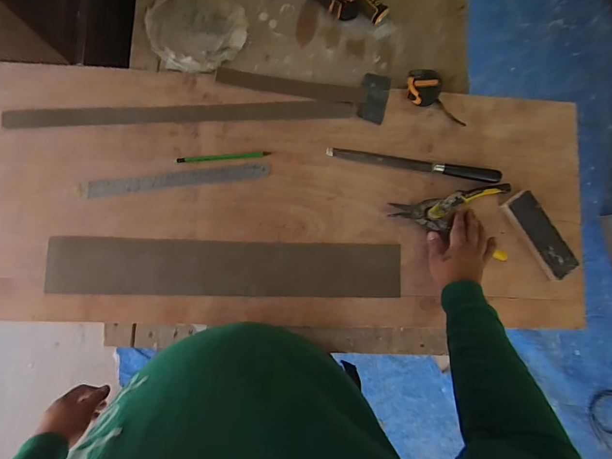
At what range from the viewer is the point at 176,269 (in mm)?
559

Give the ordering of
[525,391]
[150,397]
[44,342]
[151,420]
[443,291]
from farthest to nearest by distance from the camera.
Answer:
[44,342] → [443,291] → [525,391] → [150,397] → [151,420]

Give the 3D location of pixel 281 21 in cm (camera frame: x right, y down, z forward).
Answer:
(-4.9, -41.1, 61.8)

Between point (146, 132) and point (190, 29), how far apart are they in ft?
0.70

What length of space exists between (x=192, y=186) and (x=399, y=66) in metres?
0.47

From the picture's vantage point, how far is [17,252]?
1.835 feet

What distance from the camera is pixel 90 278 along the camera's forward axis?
1.787ft

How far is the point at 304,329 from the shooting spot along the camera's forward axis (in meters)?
0.56

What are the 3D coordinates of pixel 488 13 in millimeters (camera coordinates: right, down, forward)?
(822, -974, 1407)

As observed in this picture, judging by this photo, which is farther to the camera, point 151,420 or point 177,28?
point 177,28

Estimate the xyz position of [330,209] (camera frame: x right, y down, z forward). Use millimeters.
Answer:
(46, -37, 588)

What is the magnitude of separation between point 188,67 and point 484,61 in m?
1.43

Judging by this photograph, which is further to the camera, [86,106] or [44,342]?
[44,342]

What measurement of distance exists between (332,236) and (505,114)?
428 millimetres

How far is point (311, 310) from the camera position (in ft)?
1.84

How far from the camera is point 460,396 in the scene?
16.87 inches

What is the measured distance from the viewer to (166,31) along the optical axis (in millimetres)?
596

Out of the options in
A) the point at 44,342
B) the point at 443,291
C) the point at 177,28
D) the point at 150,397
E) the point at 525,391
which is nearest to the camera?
the point at 150,397

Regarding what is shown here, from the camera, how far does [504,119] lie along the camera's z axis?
2.032 ft

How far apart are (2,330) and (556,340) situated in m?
2.29

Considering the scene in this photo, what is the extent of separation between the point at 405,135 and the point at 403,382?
109.2 centimetres

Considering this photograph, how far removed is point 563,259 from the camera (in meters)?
0.59

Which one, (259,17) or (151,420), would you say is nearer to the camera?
(151,420)
